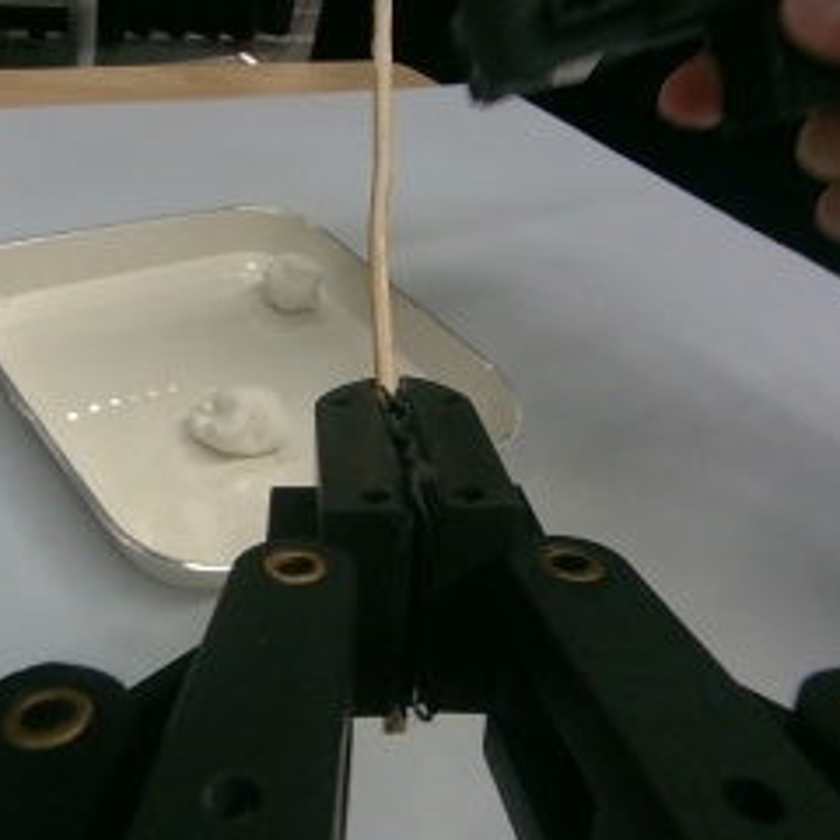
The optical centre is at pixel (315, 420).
**I need the 3D location of the white blob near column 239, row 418 in the camera's coordinate frame (x forward, y right, z up). What is it in mm?**
227, -22, 1

